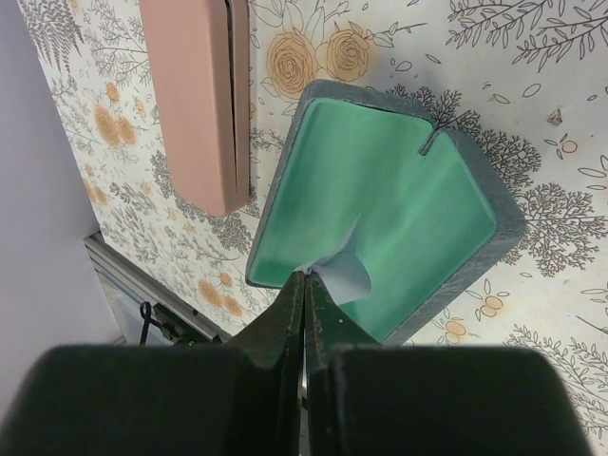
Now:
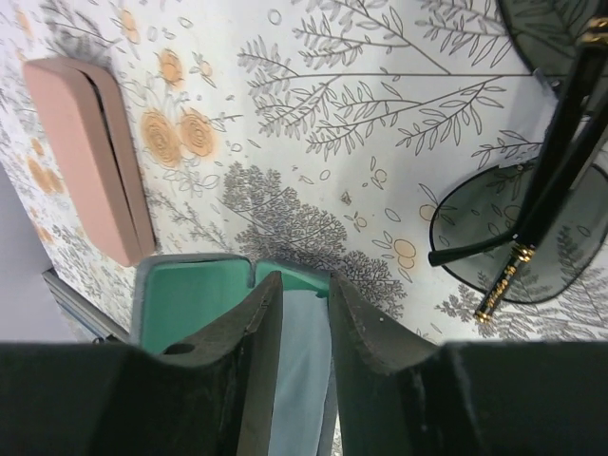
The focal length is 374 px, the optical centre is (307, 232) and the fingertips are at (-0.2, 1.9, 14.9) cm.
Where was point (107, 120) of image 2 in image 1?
[233, 41]
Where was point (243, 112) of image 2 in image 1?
[428, 19]
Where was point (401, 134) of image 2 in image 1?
out of view
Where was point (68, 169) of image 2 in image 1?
[171, 101]
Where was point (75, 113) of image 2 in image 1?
[204, 28]
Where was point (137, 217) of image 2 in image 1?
[239, 157]
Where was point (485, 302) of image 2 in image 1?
out of view
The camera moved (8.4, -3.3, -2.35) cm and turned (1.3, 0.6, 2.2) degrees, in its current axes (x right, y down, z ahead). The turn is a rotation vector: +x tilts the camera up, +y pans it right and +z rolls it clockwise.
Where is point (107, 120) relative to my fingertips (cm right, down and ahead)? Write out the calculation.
In image 1: (233, 41)
Lens distortion: small
Without the rotation = (233, 41) rotated by (-1.3, -0.6, -2.2) degrees = (223, 54)
Shift in x = 223 − 107 = 116 px
Pixels from centre = 223 − 307 = -84 px
Depth = (focal length × move right − pixels from centre × move ahead) ÷ shift = (374 × 8.4 − (-84) × (-2.35)) ÷ 116 = (3141.6 − 197.4) ÷ 116 = 2944.2 ÷ 116 = 25.4 cm
Right of the camera ≈ -13.8 cm
Down from the camera ≈ -7.7 cm
From the fingertips = (right, down, depth) − fingertips = (-13.8, -7.7, 25.4) − (-0.2, 1.9, 14.9) = (-13.6, -9.6, 10.5) cm
Would the fingertips close on that exact spot? no
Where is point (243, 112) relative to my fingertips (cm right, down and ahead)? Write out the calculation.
In image 1: (428, 19)
Lens distortion: small
Without the rotation = (428, 19) rotated by (-1.3, -0.6, -2.2) degrees = (414, 26)
Shift in x = 414 − 243 = 171 px
Pixels from centre = 414 − 307 = 107 px
Depth = (focal length × move right − pixels from centre × move ahead) ÷ shift = (374 × 8.4 − 107 × (-2.35)) ÷ 171 = (3141.6 − (-251.45)) ÷ 171 = 3393.05 ÷ 171 = 19.8 cm
Right of the camera = (x − centre x) × depth ÷ focal length = (243 − 307) × 19.8 ÷ 374 = -3.4 cm
Down from the camera = (y − centre y) × depth ÷ focal length = (112 − 232) × 19.8 ÷ 374 = -6.4 cm
From the fingertips = (right, down, depth) − fingertips = (-3.4, -6.4, 19.8) − (-0.2, 1.9, 14.9) = (-3.2, -8.3, 4.9) cm
Would the fingertips close on that exact spot? no
